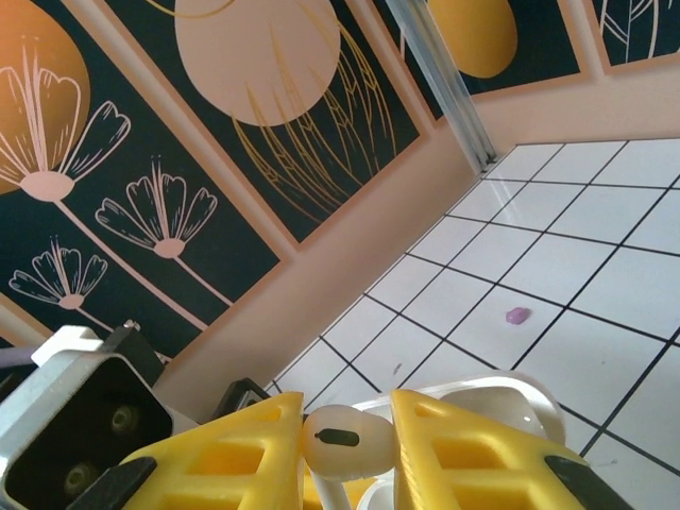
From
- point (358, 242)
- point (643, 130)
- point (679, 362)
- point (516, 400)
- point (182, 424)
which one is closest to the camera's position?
point (516, 400)

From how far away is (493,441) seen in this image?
68 mm

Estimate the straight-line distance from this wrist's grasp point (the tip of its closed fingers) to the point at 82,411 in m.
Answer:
0.075

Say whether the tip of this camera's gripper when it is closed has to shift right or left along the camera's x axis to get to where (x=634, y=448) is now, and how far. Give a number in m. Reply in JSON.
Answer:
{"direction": "right", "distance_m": 0.223}

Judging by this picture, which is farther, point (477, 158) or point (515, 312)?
point (477, 158)

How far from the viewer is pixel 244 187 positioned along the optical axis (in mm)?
660

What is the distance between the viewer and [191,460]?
0.065 meters

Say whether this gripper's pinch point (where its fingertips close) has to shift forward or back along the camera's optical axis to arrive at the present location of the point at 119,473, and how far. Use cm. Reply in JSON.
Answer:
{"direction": "back", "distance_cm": 3.3}

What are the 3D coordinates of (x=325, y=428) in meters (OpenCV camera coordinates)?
(-0.003, 0.035, 0.086)

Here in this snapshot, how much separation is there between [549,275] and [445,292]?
5.34 inches

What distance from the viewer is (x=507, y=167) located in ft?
2.403

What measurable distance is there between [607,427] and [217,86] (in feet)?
2.045

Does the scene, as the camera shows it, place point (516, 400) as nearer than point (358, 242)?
Yes

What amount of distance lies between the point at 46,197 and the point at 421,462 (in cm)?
63.9

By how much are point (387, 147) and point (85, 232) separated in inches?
19.74

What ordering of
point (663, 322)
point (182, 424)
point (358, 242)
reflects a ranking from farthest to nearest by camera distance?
point (358, 242), point (663, 322), point (182, 424)

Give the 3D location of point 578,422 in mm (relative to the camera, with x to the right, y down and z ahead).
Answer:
(203, 139, 354)

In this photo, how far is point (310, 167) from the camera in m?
0.703

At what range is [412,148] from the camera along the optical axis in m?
0.781

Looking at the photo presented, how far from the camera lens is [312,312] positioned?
743 mm

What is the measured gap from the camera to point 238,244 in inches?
26.46

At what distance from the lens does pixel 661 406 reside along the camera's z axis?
0.328m

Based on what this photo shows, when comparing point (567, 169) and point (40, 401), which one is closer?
point (40, 401)

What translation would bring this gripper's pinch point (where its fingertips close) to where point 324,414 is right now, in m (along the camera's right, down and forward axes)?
(-0.005, -0.001, -0.003)

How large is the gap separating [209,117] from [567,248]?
0.521m

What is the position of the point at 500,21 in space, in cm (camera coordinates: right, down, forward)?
(24.1, -35.6, 62.2)

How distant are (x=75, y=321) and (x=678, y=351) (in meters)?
0.702
